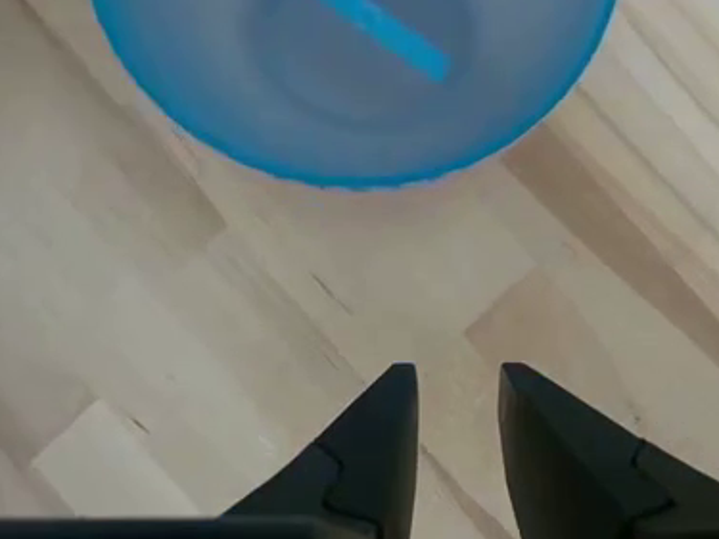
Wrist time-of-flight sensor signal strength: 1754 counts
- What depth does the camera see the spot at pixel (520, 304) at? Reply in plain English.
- Depth: 27.2 centimeters.
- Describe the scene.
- A translucent blue bowl with a bright blue strip in it sits on a light wooden surface made of joined planks. Two dark gripper fingers reach in from the bottom of the view. The surface between them is clear.
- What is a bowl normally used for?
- Holding food or small items.
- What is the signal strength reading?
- 1754 counts
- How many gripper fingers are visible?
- There are two gripper fingers visible.
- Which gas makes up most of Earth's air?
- Nitrogen
